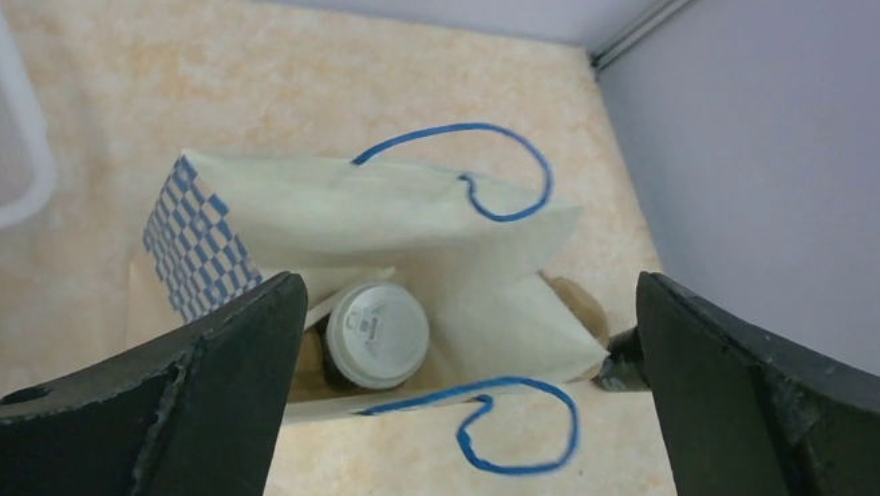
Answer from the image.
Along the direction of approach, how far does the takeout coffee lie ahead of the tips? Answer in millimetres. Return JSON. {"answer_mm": 154}
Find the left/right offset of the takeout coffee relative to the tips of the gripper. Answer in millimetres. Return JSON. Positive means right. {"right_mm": -78}
